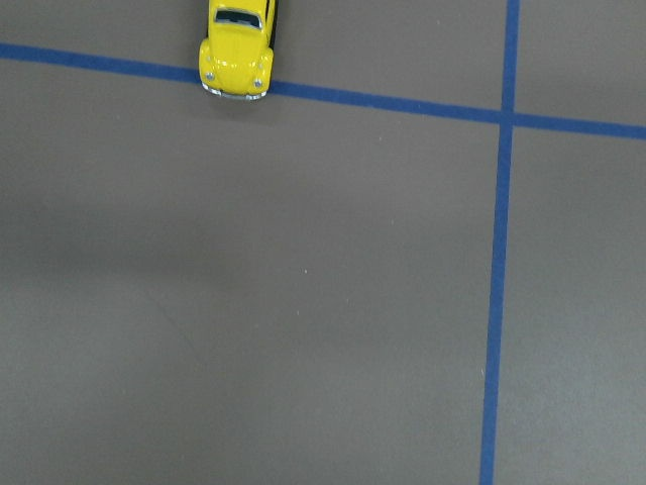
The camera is 13 inches above the table.
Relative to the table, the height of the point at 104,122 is 0 inches.
